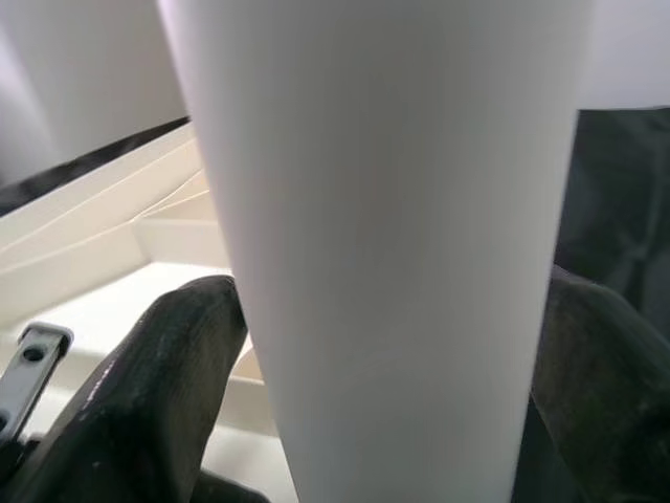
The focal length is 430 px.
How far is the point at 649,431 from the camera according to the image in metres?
0.06

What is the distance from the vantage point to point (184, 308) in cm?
6.9

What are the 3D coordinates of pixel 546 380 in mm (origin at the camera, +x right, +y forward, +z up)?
(38, 75, -24)

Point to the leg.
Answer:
(399,211)

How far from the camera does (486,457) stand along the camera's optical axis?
0.07 meters

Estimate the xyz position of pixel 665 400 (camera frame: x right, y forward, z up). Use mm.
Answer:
(44, 56, -21)

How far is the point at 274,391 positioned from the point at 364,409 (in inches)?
0.60

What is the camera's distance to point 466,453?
6.6 centimetres

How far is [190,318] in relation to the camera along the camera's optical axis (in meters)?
0.07

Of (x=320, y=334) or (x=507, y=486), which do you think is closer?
(x=320, y=334)

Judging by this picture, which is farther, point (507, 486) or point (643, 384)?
point (507, 486)

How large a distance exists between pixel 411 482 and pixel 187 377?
0.04 m

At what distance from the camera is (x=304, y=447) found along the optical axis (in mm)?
70

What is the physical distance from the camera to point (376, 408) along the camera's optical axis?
0.199 ft

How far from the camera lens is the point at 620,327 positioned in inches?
2.57
